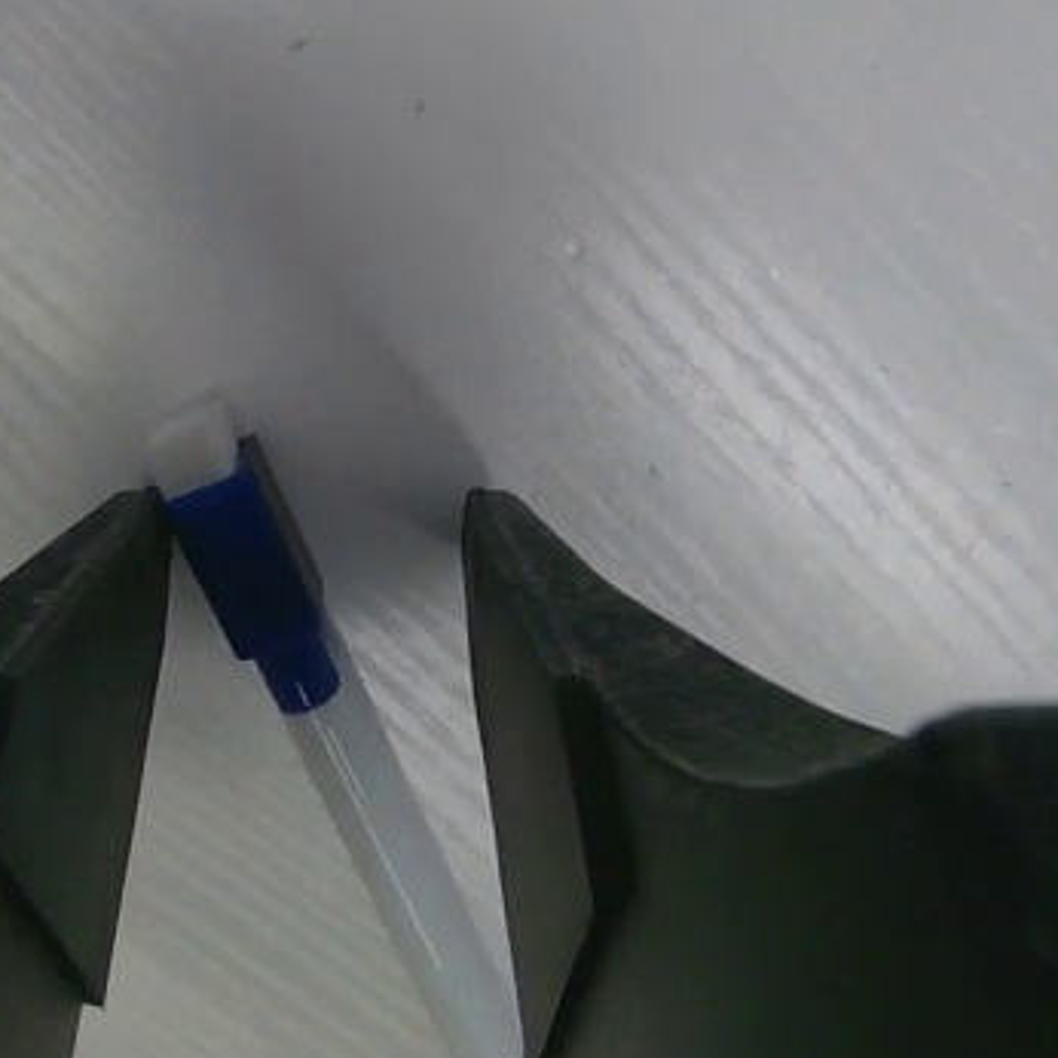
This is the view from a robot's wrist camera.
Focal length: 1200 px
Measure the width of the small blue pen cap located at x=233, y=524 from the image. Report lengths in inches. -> Roughly 0.5 in
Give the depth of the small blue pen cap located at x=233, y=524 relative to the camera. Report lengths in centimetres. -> Roughly 14.3 cm
